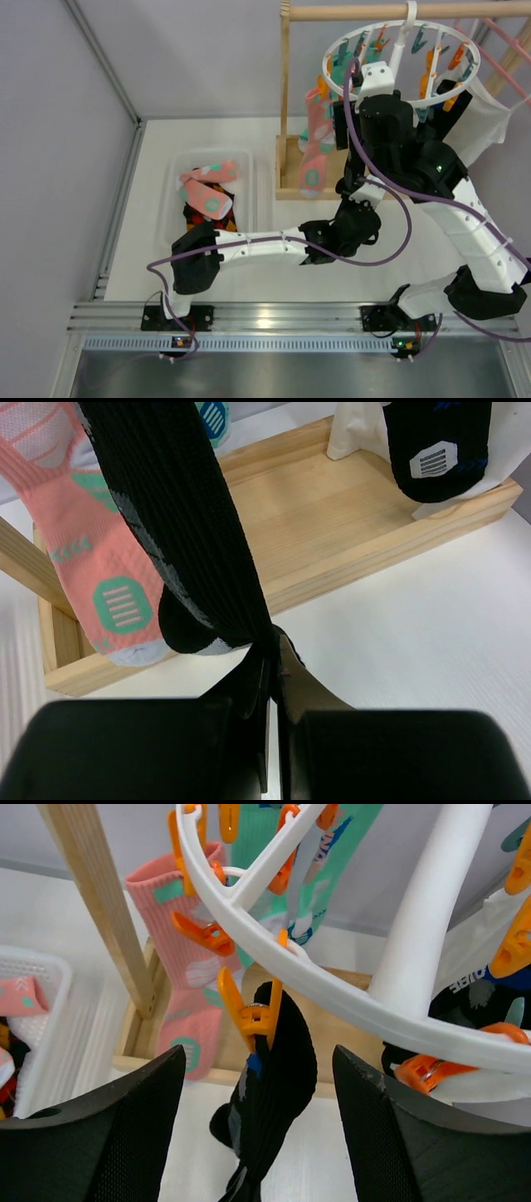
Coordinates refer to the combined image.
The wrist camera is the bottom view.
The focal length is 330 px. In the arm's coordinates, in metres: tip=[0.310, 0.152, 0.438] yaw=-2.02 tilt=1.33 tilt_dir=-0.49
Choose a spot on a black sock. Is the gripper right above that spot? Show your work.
Black sock: at (279, 1085)
Where the gripper would land: (218, 1130)
Error right in the picture ≈ 0.027 m
Error up in the picture ≈ 0.002 m
Picture right, in the arm's axes = (cos(yaw), sin(yaw)) = (cos(-2.02), sin(-2.02)) = (-0.434, -0.901)
Picture up, in the arm's axes = (-sin(yaw), cos(yaw)) = (0.901, -0.434)
Move = error right · picture right + error up · picture up = 0.027 · (-0.434, -0.901) + 0.002 · (0.901, -0.434) = (-0.010, -0.025) m
Target = tip + move = (0.310, 0.152) + (-0.010, -0.025) = (0.300, 0.127) m
Length of the move = √((-0.010)² + (-0.025)²) = 0.027 m
Lined up (within 0.02 m)? 0.027 ≥ 0.02, so no
